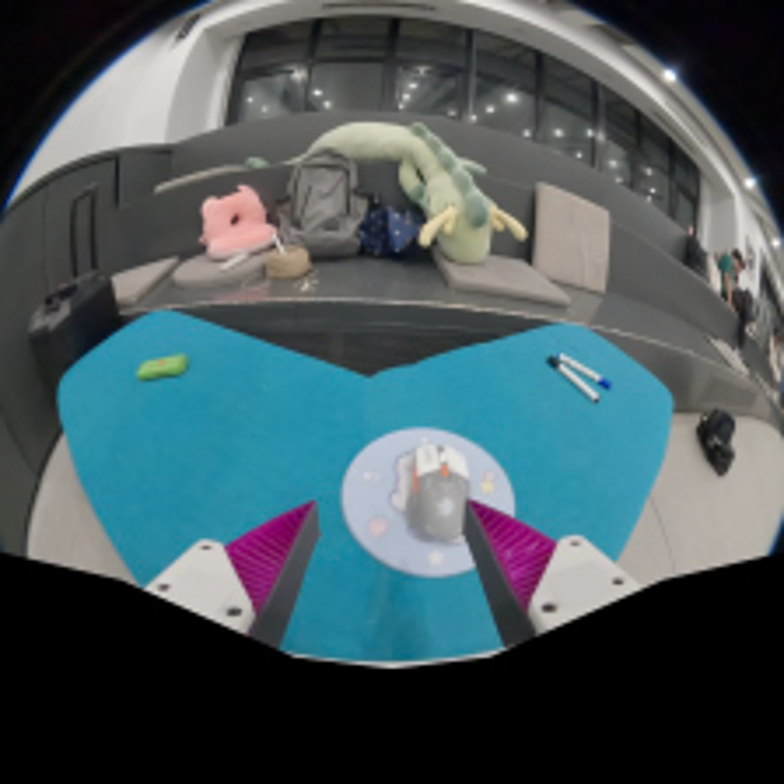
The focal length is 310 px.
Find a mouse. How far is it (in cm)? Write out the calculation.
Location: (439, 484)
Edge pixels: (412, 490), (468, 497)
Apparent size = sqrt((468 - 412)^2 + (497 - 490)^2) = 56 px
Real size: about 5.7 cm
Distance = focal length * real size / apparent size = 310 * 5.7 / 56 = 31.6 cm
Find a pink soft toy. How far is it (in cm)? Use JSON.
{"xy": [236, 225], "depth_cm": 98.3}
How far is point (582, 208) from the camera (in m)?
1.04
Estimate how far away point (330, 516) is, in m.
0.30
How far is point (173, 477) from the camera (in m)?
0.30
